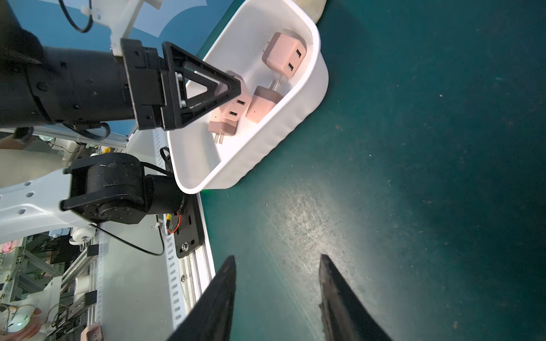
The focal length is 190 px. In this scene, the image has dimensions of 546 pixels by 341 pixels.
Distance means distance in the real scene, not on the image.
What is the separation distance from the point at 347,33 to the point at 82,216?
0.389 meters

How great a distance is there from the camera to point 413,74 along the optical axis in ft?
0.591

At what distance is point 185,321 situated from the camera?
67 mm

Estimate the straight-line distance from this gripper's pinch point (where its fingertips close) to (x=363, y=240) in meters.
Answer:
0.121

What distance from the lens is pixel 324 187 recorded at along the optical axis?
0.696 feet

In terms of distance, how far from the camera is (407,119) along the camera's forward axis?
0.177 m

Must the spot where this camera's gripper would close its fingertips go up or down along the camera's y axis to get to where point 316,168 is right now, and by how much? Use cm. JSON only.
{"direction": "up", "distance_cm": 4.4}

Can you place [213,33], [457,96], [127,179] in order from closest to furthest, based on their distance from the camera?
[457,96], [127,179], [213,33]

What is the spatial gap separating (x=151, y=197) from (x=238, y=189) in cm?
13.8

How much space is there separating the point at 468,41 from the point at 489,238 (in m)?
0.148

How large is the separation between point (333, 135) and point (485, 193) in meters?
0.126

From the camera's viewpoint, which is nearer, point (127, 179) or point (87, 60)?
point (87, 60)

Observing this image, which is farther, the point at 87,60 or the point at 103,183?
the point at 103,183

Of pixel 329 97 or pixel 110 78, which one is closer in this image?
pixel 110 78

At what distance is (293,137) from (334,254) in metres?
0.133

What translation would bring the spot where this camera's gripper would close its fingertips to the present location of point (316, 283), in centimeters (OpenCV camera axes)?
(4.1, 6.7, 10.6)

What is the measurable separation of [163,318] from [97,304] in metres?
0.350

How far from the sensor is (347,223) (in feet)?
0.631

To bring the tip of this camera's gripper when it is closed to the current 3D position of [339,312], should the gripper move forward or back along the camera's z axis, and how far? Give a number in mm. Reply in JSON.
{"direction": "back", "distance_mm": 24}

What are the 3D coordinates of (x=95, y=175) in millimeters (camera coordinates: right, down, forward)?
(-222, 16, 239)

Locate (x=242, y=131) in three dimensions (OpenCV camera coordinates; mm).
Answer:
(-46, -44, 298)

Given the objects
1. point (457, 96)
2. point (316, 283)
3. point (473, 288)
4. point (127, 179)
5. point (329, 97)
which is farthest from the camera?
point (127, 179)

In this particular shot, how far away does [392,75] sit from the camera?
0.626ft

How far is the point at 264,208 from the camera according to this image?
10.02 inches

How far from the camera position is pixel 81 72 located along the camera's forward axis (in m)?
0.152

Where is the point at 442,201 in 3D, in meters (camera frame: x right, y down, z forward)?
(0.137, 0.030, 0.153)

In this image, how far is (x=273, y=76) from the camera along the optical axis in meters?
0.276
